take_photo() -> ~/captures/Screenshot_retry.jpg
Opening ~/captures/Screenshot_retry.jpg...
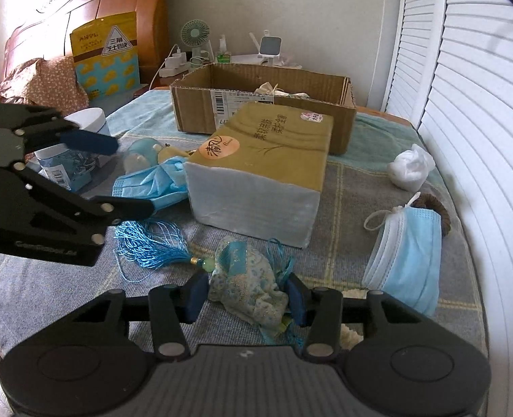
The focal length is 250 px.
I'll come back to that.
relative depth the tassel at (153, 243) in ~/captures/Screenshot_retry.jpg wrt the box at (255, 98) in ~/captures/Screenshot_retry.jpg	-8 centimetres
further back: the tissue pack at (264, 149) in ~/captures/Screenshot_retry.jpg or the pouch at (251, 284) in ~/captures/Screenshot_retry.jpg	the tissue pack
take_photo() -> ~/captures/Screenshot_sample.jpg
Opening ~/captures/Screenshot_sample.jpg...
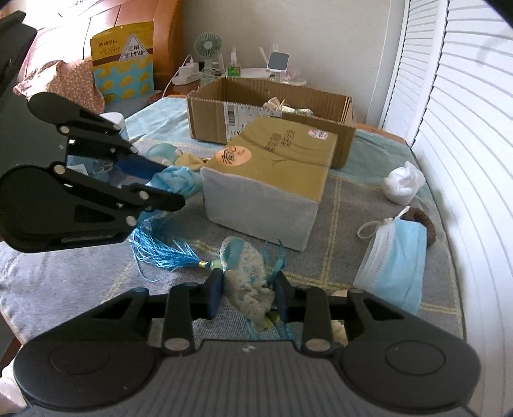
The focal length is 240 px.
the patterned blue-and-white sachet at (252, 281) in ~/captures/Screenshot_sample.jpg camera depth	13 centimetres
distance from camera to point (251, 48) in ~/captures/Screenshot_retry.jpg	86 centimetres
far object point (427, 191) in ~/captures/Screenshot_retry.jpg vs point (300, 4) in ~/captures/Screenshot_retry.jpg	point (300, 4) in ~/captures/Screenshot_retry.jpg
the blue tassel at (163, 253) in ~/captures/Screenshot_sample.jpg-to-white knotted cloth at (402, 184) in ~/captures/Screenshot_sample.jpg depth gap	4 centimetres
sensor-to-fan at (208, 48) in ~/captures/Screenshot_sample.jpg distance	68 centimetres
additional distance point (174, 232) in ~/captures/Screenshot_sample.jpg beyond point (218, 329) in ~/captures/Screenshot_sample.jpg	6 centimetres
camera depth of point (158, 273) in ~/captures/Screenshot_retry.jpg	17 centimetres
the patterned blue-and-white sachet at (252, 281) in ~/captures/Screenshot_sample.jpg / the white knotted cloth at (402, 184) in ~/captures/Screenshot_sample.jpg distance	21 centimetres
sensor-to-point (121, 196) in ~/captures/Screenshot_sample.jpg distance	13 centimetres
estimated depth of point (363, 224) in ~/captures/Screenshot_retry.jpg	20 centimetres
